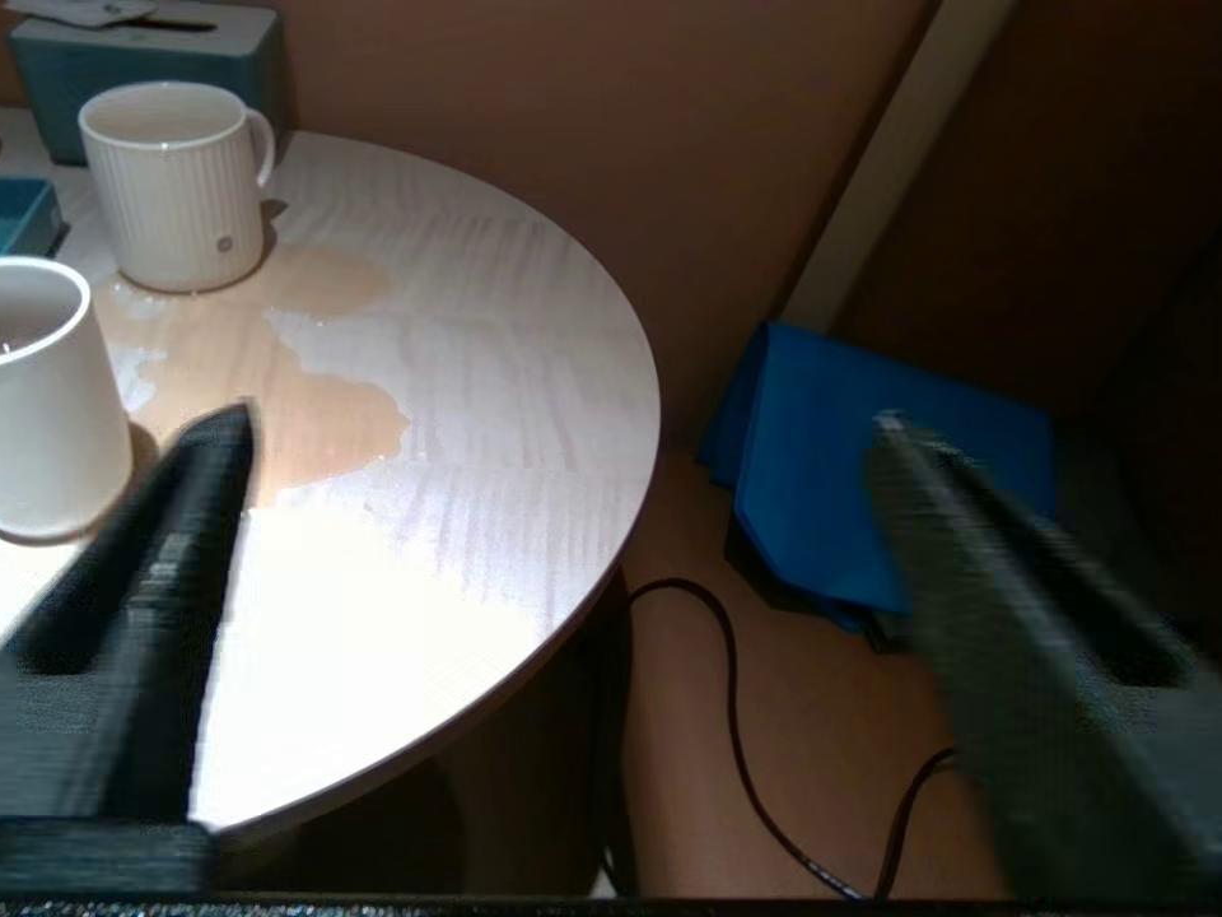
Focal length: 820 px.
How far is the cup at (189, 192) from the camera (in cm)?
48.3
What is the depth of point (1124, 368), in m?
0.733
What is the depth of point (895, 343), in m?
0.792
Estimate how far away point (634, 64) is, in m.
0.658
